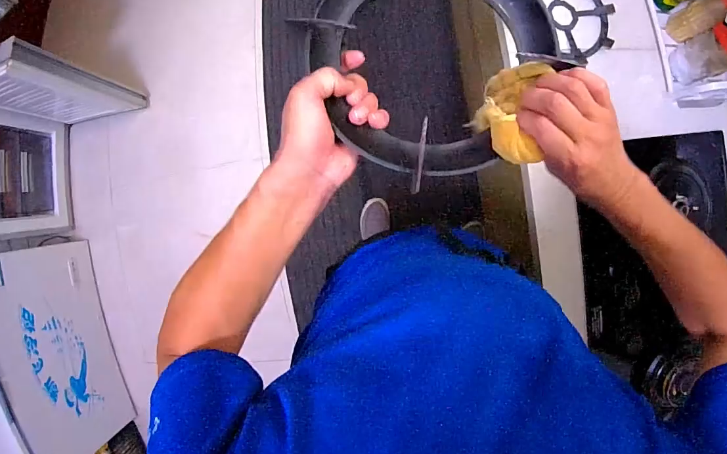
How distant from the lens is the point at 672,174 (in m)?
0.67

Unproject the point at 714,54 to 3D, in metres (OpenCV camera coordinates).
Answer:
(0.661, -0.330, 0.500)

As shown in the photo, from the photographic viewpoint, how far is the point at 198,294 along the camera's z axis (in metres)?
0.34

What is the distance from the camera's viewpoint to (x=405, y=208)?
1421 millimetres

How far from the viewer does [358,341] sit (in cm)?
31.4

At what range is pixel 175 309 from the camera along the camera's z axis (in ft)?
1.17

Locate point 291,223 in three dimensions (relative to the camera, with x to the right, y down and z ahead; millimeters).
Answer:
(-63, -2, 348)

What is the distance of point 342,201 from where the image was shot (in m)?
1.46

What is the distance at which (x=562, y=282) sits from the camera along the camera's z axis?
706mm

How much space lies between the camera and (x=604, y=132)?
0.30m

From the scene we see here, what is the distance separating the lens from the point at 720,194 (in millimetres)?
656

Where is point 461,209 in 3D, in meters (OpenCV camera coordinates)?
(0.316, -0.055, 1.276)
